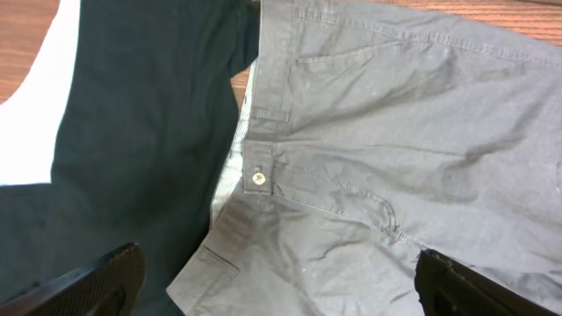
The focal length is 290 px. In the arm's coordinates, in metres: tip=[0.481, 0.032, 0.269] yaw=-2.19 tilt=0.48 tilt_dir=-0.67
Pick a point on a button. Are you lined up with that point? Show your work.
Button: pixel (258, 178)
Spot straight below the gripper: (275, 190)
Error right in the picture ≈ -0.022 m
Error up in the picture ≈ 0.015 m
Picture right, in the arm's axes = (cos(yaw), sin(yaw)) = (cos(-2.19), sin(-2.19)) = (-0.580, -0.814)
Picture up, in the arm's axes = (-sin(yaw), cos(yaw)) = (0.814, -0.580)
Move = error right * picture right + error up * picture up = -0.022 * (-0.580, -0.814) + 0.015 * (0.814, -0.580) = (0.025, 0.009) m
New position = tip + move = (0.481, 0.032) + (0.025, 0.009) = (0.506, 0.041) m
Distance to move = sqrt(0.025^2 + 0.009^2) = 0.027 m
Lined up (within 0.02 m)? 0.027 >= 0.02, so no
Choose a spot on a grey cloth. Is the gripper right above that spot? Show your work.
Grey cloth: pixel (400, 140)
Spot straight below the gripper: (275, 190)
Error right in the picture ≈ 0.165 m
Error up in the picture ≈ 0.067 m
Picture right, in the arm's axes = (cos(yaw), sin(yaw)) = (cos(-2.19), sin(-2.19)) = (-0.580, -0.814)
Picture up, in the arm's axes = (-sin(yaw), cos(yaw)) = (0.814, -0.580)
Move = error right * picture right + error up * picture up = 0.165 * (-0.580, -0.814) + 0.067 * (0.814, -0.580) = (-0.041, -0.173) m
New position = tip + move = (0.481, 0.032) + (-0.041, -0.173) = (0.440, -0.141) m
Distance to move = sqrt((-0.041)^2 + (-0.173)^2) = 0.178 m
Lined up (within 0.02 m)? 0.178 >= 0.02, so no
